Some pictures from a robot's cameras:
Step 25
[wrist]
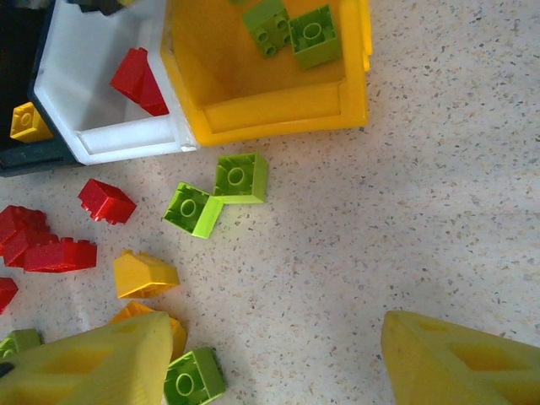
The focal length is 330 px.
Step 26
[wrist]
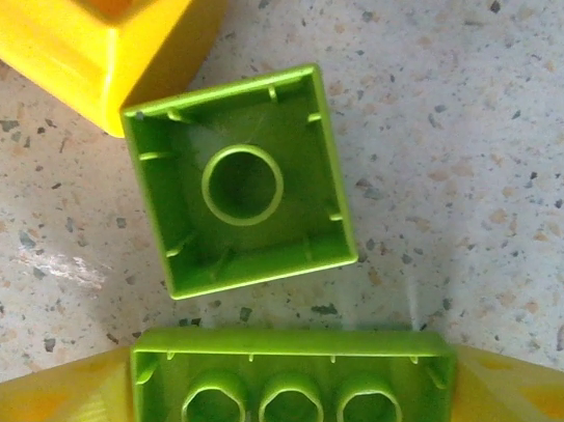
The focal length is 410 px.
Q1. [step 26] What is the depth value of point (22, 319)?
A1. ~9.3 centimetres

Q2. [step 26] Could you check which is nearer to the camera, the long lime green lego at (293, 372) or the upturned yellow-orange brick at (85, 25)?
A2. the upturned yellow-orange brick

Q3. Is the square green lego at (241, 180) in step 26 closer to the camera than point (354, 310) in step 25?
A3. yes

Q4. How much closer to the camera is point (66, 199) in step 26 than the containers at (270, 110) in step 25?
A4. 12.2 centimetres

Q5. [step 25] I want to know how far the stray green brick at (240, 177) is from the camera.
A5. ~23.9 centimetres

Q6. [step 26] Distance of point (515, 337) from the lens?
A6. ~9.1 centimetres

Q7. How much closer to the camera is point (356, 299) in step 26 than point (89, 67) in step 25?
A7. 19.5 centimetres

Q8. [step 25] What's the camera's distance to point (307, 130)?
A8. ~21.2 centimetres

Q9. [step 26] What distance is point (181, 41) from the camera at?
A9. ~6.7 centimetres

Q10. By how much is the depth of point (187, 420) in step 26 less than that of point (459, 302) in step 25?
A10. 9.8 centimetres

